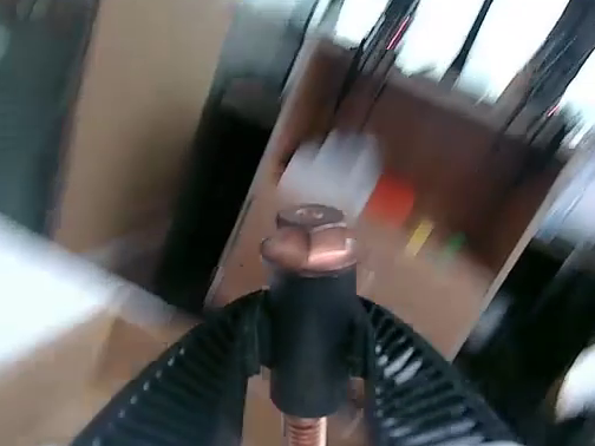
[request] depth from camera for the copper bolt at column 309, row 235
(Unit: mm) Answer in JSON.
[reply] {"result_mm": 115}
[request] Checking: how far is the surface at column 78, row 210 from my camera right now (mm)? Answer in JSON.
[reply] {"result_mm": 1159}
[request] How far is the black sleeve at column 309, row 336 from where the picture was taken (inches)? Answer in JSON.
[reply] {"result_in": 4.8}
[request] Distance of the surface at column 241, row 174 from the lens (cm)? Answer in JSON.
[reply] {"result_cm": 161.1}
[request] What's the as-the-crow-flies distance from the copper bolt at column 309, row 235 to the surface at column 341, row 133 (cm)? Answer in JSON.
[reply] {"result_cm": 114.7}
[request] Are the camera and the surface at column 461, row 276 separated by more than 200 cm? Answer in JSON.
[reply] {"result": false}
